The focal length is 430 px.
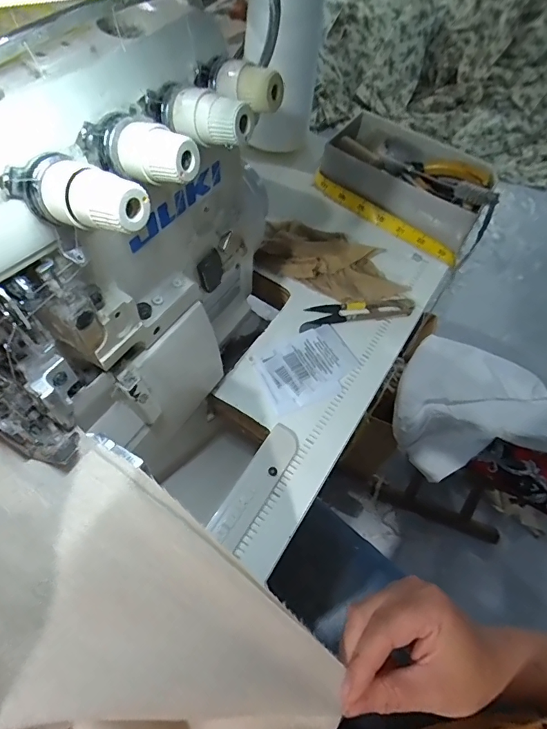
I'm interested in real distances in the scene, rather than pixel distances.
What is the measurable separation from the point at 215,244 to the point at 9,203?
5.98 inches

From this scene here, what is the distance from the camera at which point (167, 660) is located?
0.20m

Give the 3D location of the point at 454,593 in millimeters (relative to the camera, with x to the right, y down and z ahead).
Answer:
(427, 540, 1016)

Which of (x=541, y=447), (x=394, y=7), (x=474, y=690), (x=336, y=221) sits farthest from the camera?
(x=394, y=7)

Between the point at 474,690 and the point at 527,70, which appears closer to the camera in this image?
the point at 474,690

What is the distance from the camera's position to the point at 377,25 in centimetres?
181.9

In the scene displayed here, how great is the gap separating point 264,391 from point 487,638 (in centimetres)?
23.2

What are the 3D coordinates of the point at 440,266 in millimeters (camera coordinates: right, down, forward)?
(178, -105, 461)

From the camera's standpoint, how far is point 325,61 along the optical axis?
179.6 centimetres

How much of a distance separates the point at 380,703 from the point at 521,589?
100.9 centimetres

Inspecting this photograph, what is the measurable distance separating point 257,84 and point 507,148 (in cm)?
219.1

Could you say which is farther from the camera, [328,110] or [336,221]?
[328,110]

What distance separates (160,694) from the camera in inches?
7.67

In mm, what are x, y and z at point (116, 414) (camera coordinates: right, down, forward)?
(-95, 30, 260)

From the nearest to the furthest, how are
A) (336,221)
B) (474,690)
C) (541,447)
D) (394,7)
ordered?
(474,690)
(336,221)
(541,447)
(394,7)

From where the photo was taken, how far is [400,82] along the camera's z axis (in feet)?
6.30

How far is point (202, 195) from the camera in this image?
0.835ft

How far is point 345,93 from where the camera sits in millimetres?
1863

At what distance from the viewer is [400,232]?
46.9cm

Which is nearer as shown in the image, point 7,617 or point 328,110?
point 7,617

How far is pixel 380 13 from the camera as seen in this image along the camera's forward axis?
178.3cm

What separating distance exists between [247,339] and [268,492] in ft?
0.45

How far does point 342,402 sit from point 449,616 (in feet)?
0.53
